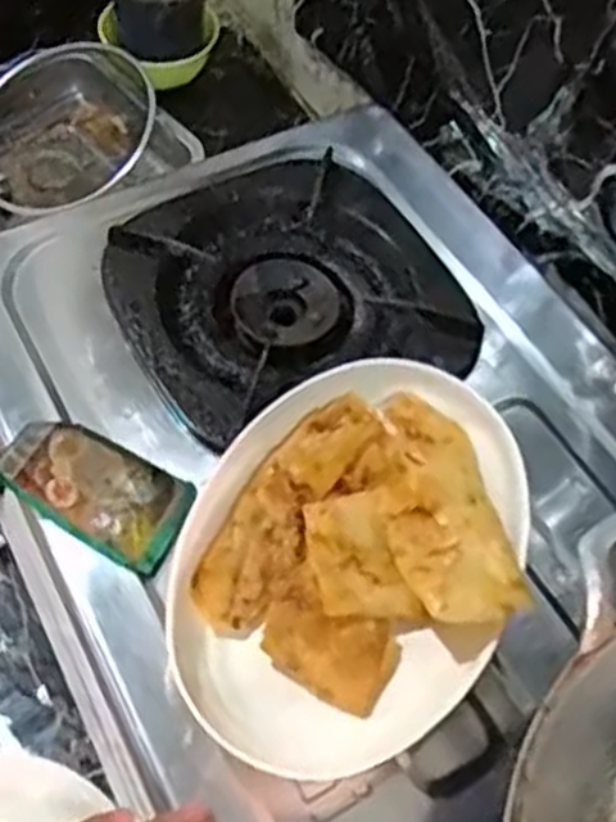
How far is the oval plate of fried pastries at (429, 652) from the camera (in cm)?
51.2
